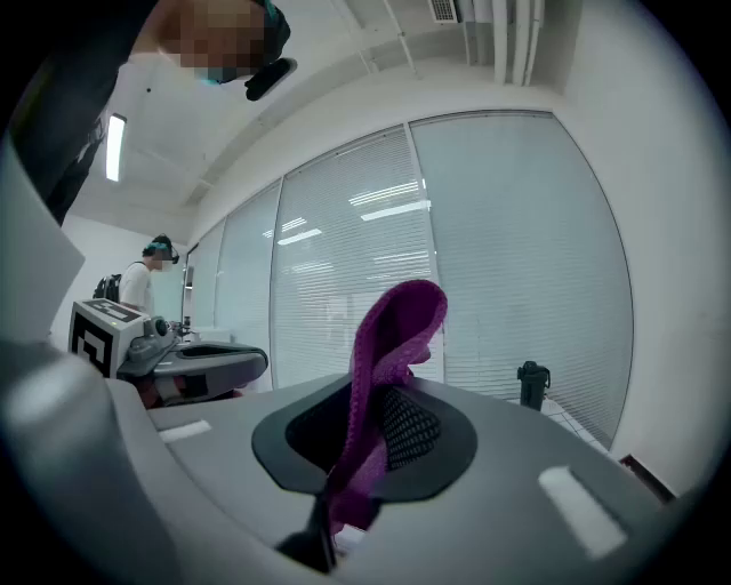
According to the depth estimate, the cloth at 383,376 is 8.4 cm from the camera.
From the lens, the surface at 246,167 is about 172.0 cm away.
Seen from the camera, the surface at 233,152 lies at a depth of 182.6 cm.
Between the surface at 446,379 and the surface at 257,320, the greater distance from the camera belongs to the surface at 257,320.
